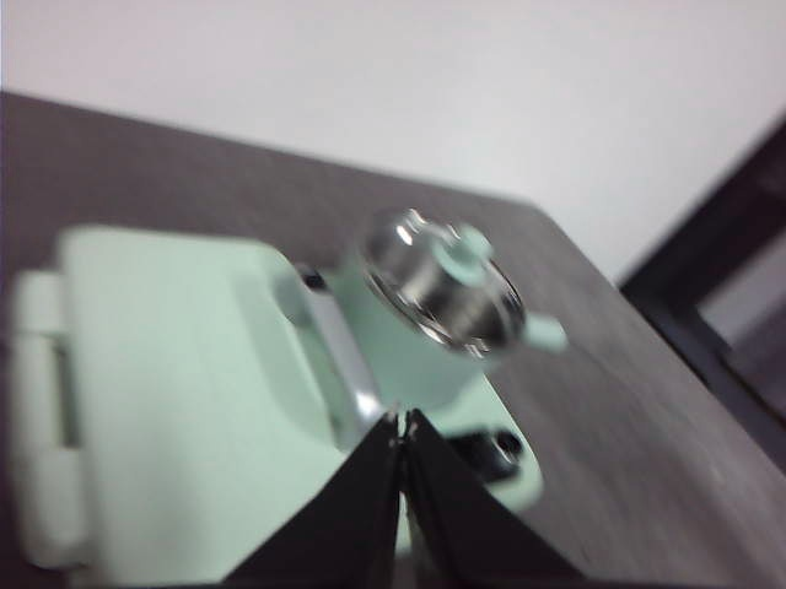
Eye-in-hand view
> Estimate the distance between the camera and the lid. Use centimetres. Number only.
43.8
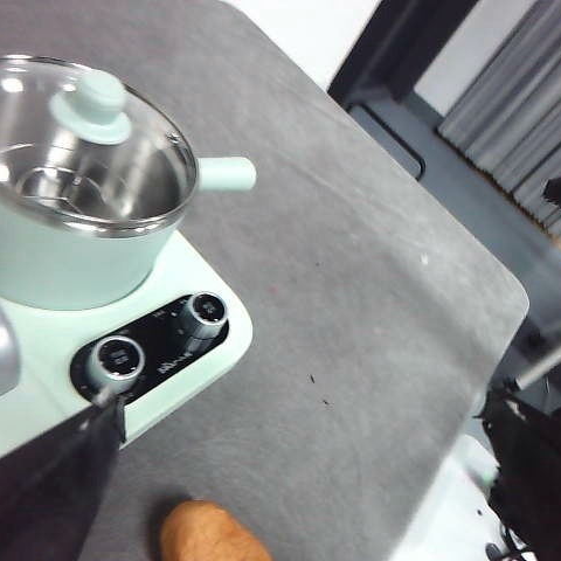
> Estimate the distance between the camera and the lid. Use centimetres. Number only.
34.7
